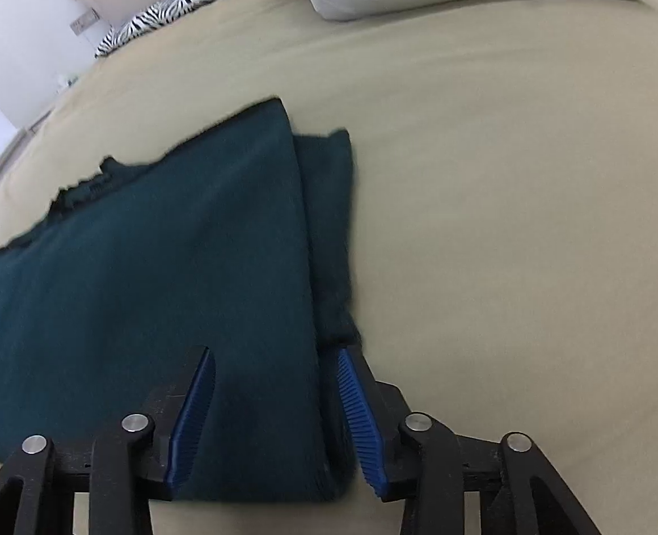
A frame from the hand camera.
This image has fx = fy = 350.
<question>How far away from the viewer does pixel (116,56) sit? Use mm.</question>
<answer>906</answer>
<question>How far away from the viewer does pixel (101,17) sit? Use mm.</question>
<answer>1177</answer>
<question>How far away from the viewer does pixel (253,67) sit? Use mm.</question>
<answer>396</answer>
